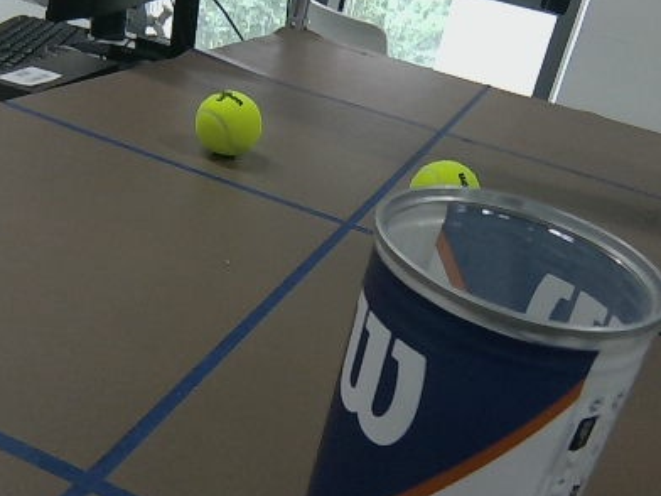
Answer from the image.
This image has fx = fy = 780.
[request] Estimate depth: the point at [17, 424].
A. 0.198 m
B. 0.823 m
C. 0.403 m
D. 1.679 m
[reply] C.
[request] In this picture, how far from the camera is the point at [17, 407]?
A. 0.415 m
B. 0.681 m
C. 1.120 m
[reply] A.
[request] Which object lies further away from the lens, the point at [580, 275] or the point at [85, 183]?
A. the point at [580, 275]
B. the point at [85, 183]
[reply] B.
